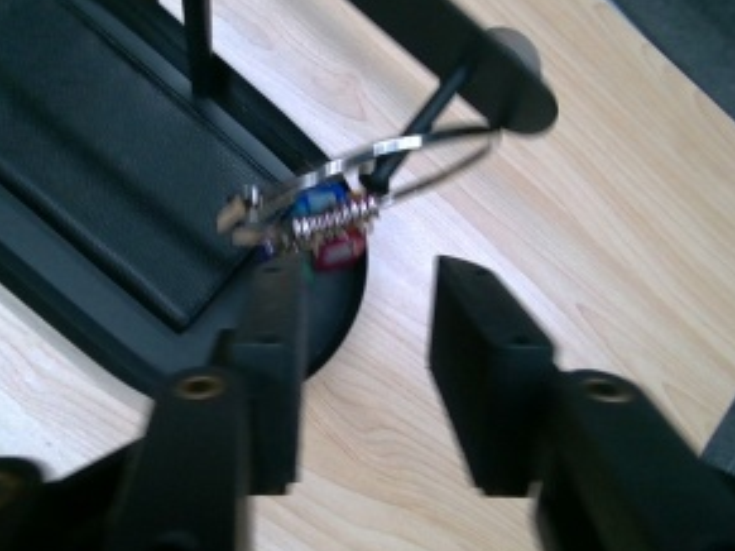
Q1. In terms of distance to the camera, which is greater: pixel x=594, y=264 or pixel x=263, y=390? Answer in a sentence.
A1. Between pixel x=594, y=264 and pixel x=263, y=390, the one lying at greater depth is pixel x=594, y=264.

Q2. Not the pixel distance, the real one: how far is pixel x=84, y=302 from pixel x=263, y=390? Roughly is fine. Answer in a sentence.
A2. Going straight from pixel x=84, y=302 to pixel x=263, y=390 covers 24 cm.

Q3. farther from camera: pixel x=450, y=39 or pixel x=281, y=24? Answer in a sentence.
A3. In terms of distance to the camera, between pixel x=450, y=39 and pixel x=281, y=24 the larger belongs to pixel x=281, y=24.

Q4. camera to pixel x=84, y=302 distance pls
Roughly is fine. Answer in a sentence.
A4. The camera sees pixel x=84, y=302 at a depth of 28 cm.

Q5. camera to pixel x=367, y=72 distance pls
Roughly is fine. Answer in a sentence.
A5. The camera is separated from pixel x=367, y=72 by 33 cm.

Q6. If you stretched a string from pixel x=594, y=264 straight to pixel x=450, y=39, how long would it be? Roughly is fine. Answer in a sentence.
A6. distance from pixel x=594, y=264 to pixel x=450, y=39 is roughly 25 cm

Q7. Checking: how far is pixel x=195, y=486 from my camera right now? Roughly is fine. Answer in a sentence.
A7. The z-distance from the camera to pixel x=195, y=486 is 5 cm.

